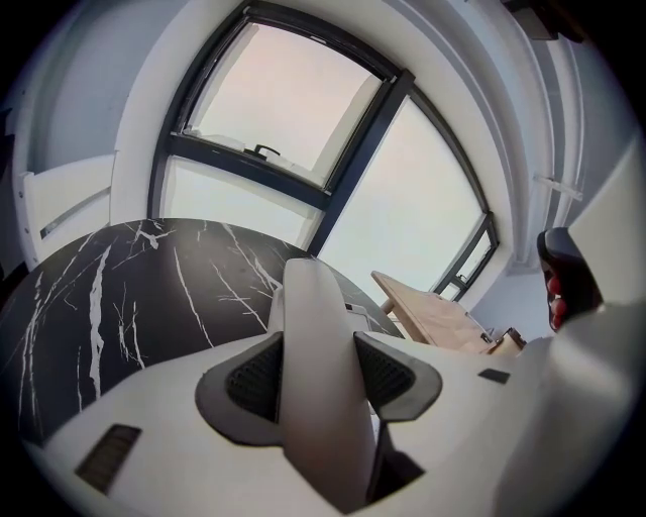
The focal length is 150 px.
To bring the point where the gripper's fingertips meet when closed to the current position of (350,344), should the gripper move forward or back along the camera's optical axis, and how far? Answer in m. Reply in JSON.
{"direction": "back", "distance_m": 0.020}

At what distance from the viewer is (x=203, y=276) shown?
0.234 metres

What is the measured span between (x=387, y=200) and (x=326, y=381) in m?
1.032

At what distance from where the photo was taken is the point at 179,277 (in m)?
0.202

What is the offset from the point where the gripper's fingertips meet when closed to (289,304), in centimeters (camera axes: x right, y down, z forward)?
(-2.9, -2.2, -1.1)

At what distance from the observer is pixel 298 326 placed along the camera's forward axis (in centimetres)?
9.0

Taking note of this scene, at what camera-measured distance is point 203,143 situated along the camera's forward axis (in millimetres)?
486

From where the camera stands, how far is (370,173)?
0.798 m

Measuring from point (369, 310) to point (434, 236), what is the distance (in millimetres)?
1208

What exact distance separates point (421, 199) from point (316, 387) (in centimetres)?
124.9

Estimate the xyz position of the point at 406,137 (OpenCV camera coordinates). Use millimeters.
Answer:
(522, -738, 717)

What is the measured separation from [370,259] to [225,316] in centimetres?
105.4

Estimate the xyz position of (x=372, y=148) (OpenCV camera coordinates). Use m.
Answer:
(0.256, -0.538, 0.635)

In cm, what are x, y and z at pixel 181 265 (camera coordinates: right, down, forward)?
(-25.9, 1.3, 22.4)

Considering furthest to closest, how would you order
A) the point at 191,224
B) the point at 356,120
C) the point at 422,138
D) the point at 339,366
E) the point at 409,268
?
the point at 409,268, the point at 422,138, the point at 356,120, the point at 191,224, the point at 339,366

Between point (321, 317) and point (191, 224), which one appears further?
point (191, 224)

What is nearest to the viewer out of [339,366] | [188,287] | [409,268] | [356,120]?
[339,366]

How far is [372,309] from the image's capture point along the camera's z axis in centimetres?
41.0

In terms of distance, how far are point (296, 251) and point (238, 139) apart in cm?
63.4

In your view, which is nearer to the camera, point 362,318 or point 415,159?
point 362,318

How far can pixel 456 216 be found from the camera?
1.112m

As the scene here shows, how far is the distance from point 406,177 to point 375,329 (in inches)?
38.06

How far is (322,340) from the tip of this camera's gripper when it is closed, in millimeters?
26

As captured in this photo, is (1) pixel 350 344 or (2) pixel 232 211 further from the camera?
(2) pixel 232 211

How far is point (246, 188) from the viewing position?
0.685 m

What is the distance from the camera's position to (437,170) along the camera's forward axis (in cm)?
85.7

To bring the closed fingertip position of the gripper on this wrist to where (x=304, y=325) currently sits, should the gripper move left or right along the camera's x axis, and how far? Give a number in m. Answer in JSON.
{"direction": "left", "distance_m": 0.018}
